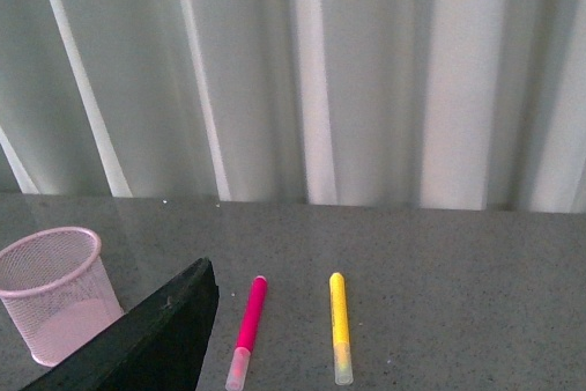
the cup depth along approach from the fingertips: 0.197 m
tool tip to the pink pen: 0.387 m
hand lateral shift for the cup: 0.259 m to the left
the cup vertical alignment error from the tool axis, hand camera: 0.205 m down
